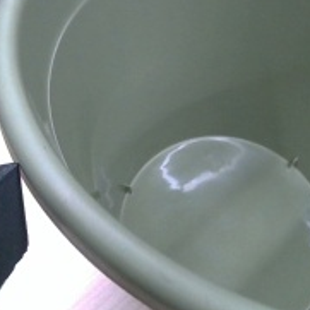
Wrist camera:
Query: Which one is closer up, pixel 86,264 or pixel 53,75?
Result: Pixel 53,75.
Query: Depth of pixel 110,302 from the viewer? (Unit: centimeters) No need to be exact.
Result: 26 cm.
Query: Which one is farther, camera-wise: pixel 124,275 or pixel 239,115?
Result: Pixel 239,115.
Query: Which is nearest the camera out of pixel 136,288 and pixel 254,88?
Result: Pixel 136,288.
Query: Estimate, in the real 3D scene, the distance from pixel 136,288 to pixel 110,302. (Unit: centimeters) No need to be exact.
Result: 20 cm.
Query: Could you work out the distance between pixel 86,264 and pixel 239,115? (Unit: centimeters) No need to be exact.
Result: 15 cm.
